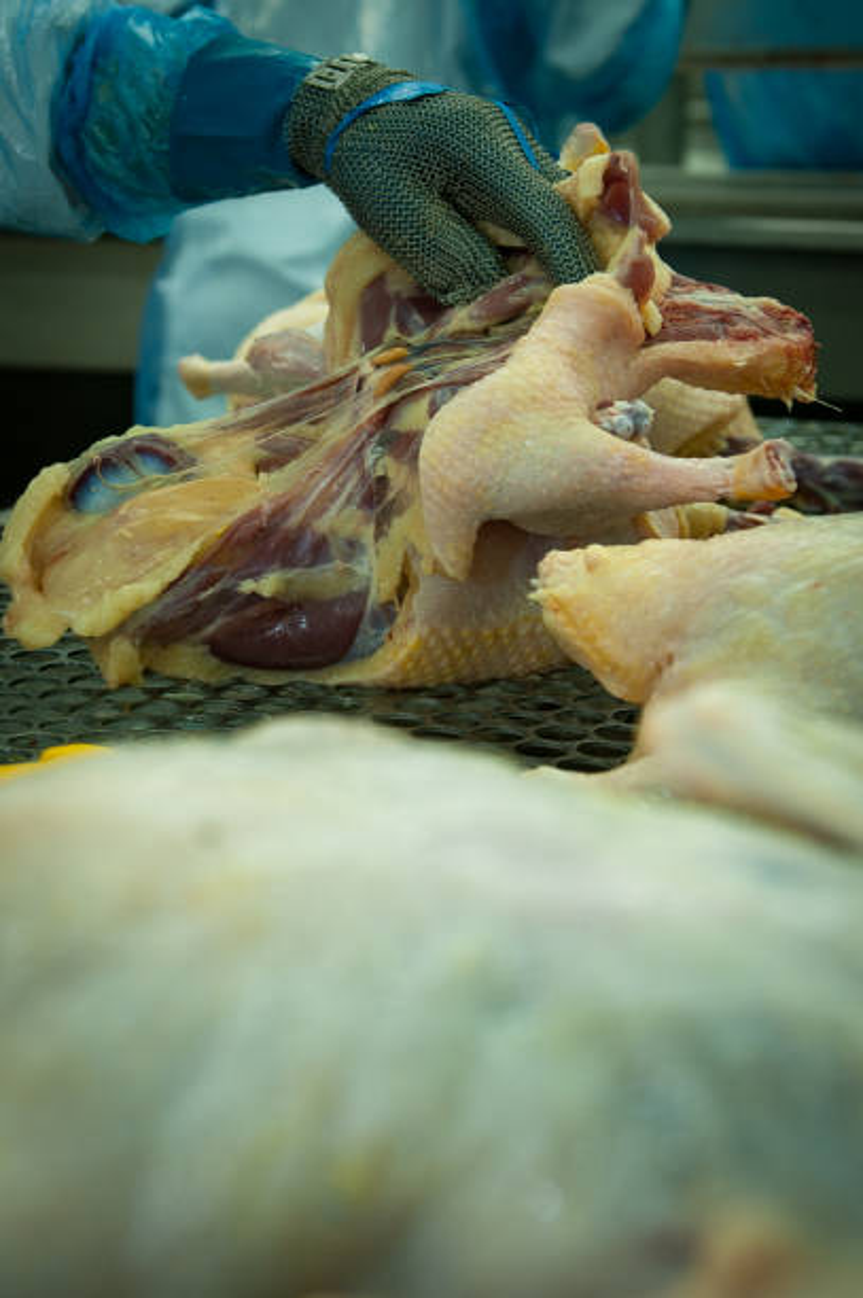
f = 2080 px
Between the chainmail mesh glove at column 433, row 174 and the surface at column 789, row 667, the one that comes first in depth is the surface at column 789, row 667.
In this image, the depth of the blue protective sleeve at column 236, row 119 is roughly 119.8 cm.
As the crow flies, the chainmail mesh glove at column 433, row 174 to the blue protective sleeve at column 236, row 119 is 16.0 cm.
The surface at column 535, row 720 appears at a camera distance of 94.9 cm.
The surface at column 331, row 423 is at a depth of 102.4 cm.
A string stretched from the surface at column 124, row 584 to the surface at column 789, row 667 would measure 37.7 cm.
